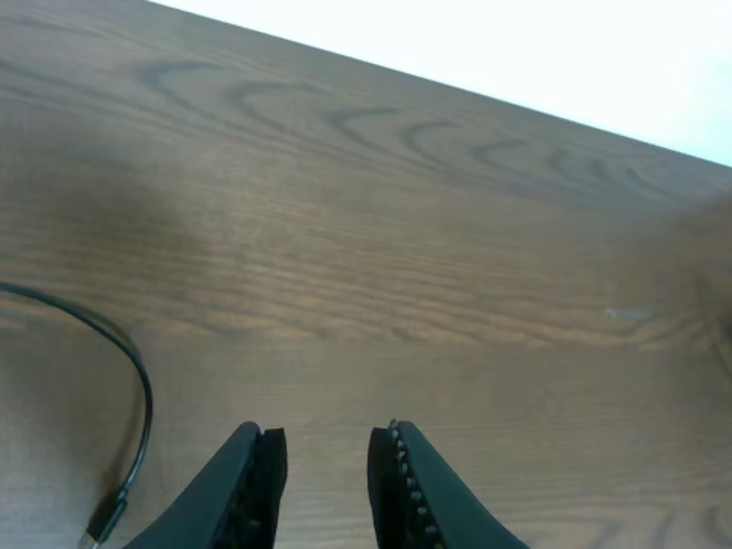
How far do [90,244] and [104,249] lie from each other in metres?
0.01

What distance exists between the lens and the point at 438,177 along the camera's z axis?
58.8 centimetres

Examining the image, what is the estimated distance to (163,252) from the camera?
0.40 m

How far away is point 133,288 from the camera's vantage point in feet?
1.24

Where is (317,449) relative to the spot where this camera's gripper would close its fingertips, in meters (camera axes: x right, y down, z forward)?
(-0.031, 0.107, 0.303)

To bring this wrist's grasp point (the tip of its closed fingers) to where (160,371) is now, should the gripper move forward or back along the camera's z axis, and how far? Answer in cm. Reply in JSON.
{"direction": "forward", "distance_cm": 26.9}

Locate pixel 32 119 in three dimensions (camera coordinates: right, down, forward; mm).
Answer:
(-279, -130, 391)

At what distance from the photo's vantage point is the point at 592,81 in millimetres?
699

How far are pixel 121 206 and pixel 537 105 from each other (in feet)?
1.94

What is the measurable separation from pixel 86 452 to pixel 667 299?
715mm

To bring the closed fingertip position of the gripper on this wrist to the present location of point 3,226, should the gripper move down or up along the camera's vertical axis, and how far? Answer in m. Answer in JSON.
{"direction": "up", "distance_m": 0.070}

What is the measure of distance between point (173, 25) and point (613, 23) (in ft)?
1.68

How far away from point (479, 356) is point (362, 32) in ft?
1.27

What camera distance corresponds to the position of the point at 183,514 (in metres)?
0.06

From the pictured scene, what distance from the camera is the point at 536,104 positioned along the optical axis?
0.73m

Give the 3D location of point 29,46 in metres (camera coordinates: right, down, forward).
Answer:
(-0.299, -0.203, 0.415)

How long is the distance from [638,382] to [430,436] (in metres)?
0.31

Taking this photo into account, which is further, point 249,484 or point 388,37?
point 388,37

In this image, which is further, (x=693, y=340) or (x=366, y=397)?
(x=693, y=340)

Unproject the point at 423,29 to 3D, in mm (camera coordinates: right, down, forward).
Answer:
(65, -285, 580)

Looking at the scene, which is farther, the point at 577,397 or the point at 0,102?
the point at 577,397

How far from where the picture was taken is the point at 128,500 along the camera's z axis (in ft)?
1.06

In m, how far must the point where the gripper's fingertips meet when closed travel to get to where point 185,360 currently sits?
0.31

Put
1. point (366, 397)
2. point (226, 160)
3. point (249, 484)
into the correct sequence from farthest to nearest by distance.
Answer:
1. point (226, 160)
2. point (366, 397)
3. point (249, 484)

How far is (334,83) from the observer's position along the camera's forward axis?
57.1 centimetres

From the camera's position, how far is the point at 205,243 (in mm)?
421

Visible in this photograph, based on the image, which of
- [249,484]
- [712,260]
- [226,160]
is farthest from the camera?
[712,260]
